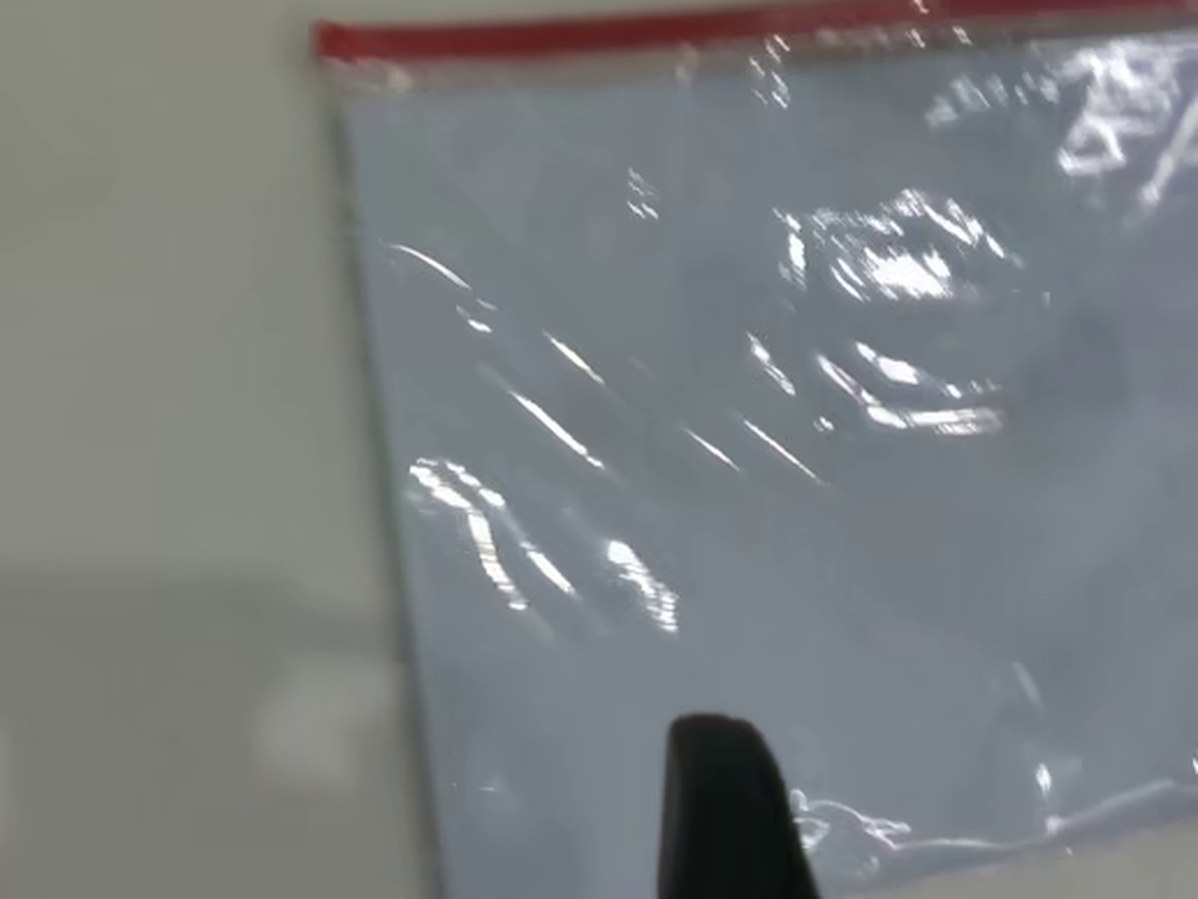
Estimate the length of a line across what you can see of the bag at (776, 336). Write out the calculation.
Real size ≈ 23.0 cm
Endpoints: (755, 5), (810, 854)
Apparent size = √((810 - 755)² + (854 - 5)²) = 851 px
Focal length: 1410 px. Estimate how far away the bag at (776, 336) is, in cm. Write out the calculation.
Depth = focal length · real size / apparent size = 1410 · 23.0 / 851 = 38.1 cm
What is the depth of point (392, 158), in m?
0.369
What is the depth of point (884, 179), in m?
0.400
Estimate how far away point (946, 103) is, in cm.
40.9
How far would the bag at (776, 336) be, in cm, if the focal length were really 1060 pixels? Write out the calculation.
Depth = focal length · real size / apparent size = 1060 · 23.0 / 851 = 28.6 cm
